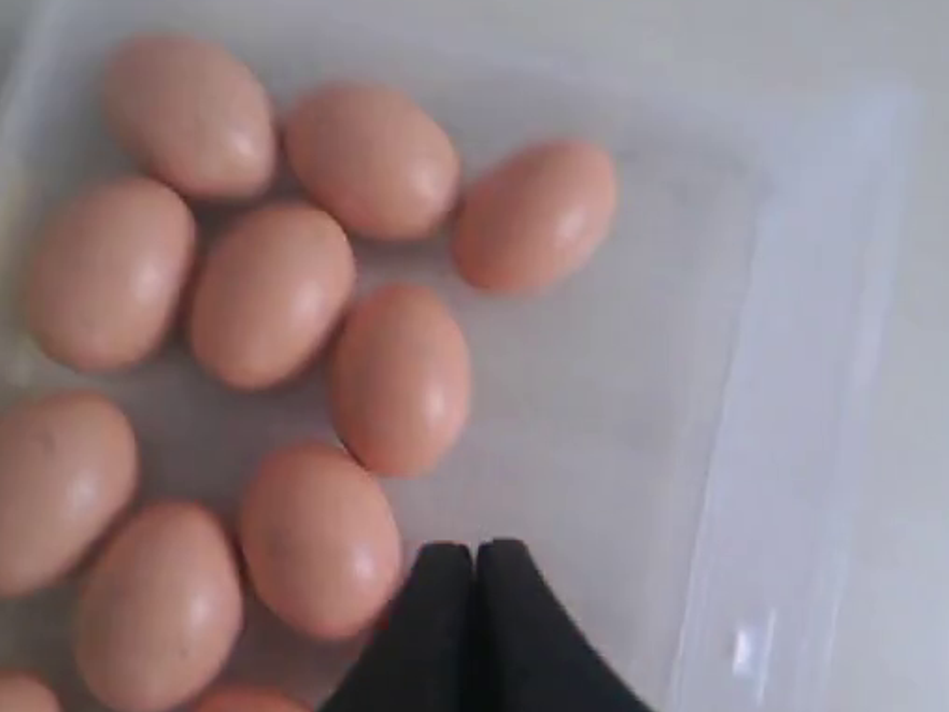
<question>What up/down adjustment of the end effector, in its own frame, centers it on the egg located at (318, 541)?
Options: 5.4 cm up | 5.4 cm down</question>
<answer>5.4 cm down</answer>
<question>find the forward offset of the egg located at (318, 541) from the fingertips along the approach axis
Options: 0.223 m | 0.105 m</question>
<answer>0.105 m</answer>
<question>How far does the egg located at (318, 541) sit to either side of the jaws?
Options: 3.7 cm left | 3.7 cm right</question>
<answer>3.7 cm left</answer>
